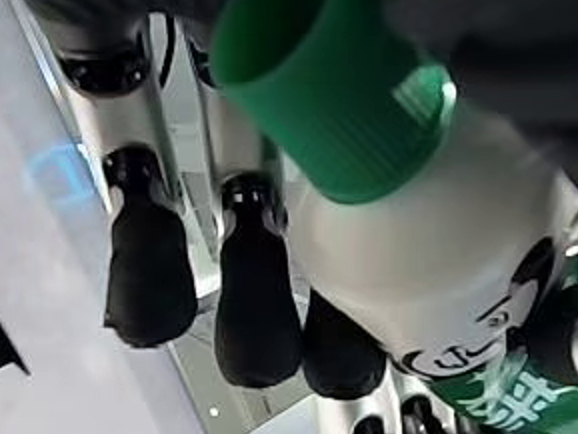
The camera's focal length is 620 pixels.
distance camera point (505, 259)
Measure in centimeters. About 9.1 cm
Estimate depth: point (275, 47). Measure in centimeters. About 7.6 cm
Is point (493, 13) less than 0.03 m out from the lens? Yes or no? No
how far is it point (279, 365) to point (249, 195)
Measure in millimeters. About 43 mm
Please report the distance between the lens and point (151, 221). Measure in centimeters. About 13.6 cm
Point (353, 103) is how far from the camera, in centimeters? About 7.5 cm
